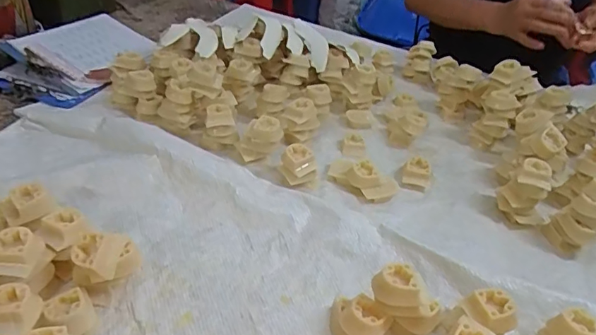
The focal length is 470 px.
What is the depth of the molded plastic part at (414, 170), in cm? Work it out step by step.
Opposite edges: (417, 155), (417, 186)
Actual span: about 4.0 cm
Apparent span = 186 - 155 = 31 px
Depth = focal length * actual span / apparent span = 470 * 4.0 / 31 = 60.6 cm
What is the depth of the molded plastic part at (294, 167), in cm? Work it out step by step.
Opposite edges: (296, 143), (296, 185)
Actual span: about 5.1 cm
Apparent span = 185 - 143 = 42 px
Depth = focal length * actual span / apparent span = 470 * 5.1 / 42 = 57.1 cm
